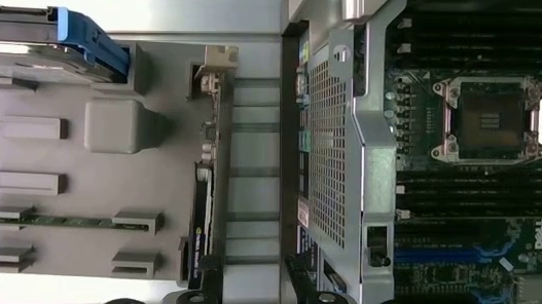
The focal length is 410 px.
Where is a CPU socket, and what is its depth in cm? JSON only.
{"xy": [492, 112], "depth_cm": 34.3}
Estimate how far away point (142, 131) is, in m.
0.223
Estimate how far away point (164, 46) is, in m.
0.348
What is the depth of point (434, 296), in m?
0.351
